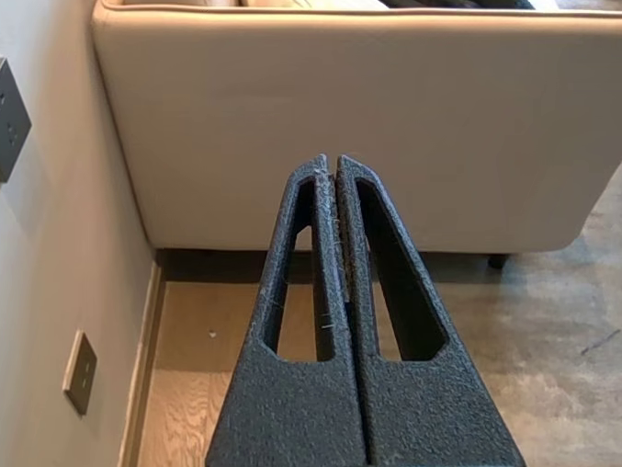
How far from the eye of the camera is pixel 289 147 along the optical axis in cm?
95.9

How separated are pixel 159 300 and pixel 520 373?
2.413ft

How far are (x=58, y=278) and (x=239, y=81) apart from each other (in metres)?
0.369

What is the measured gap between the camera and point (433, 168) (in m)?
1.010

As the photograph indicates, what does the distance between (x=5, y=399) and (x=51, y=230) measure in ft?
0.634

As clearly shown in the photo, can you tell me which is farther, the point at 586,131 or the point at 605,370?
the point at 605,370

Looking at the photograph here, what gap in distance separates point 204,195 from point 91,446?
1.435 feet

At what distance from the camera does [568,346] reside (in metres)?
1.251

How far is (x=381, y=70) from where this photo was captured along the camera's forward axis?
2.777 feet

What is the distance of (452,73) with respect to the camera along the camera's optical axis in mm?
854

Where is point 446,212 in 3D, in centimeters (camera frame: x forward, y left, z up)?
(110.5, -24.3, 3.8)

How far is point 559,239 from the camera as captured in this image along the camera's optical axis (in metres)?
1.177

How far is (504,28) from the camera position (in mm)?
804

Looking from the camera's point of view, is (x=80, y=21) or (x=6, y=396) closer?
(x=6, y=396)

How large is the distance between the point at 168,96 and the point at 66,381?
41.7 centimetres

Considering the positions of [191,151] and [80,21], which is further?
[191,151]

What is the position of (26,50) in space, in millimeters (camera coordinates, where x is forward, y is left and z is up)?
(582, 286, 184)

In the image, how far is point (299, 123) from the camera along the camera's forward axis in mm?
920

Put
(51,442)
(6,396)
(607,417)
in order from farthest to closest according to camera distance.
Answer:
(607,417) > (51,442) > (6,396)

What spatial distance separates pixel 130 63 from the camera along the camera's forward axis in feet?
2.689

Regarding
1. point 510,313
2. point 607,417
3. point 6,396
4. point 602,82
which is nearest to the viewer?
point 6,396

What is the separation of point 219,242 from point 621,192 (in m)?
1.015

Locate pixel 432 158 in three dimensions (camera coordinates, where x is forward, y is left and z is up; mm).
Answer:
(993, -197, 123)
